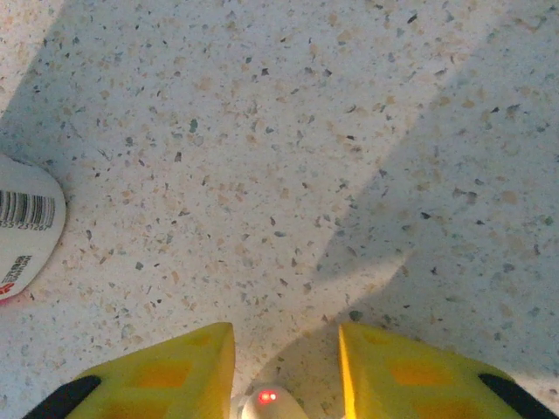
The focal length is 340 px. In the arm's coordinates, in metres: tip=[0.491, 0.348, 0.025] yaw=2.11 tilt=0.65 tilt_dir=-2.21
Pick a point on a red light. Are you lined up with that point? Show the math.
Red light: pixel (265, 396)
Going straight down, the gripper lands at: (293, 334)
Error right in the picture ~ -0.008 m
Error up in the picture ~ -0.016 m
Picture right, in the arm's axes = (cos(yaw), sin(yaw)) = (cos(2.11), sin(2.11)) = (-0.513, 0.858)
Picture up, in the arm's axes = (-sin(yaw), cos(yaw)) = (-0.858, -0.513)
Move = error right * picture right + error up * picture up = -0.008 * (-0.513, 0.858) + (-0.016) * (-0.858, -0.513) = (0.018, 0.001) m
New position = tip + move = (0.491, 0.348) + (0.018, 0.001) = (0.509, 0.349) m
Length of the move = sqrt(0.018**2 + 0.001**2) = 0.018 m
Lined up (within 0.02 m)? 0.018 < 0.02, so yes
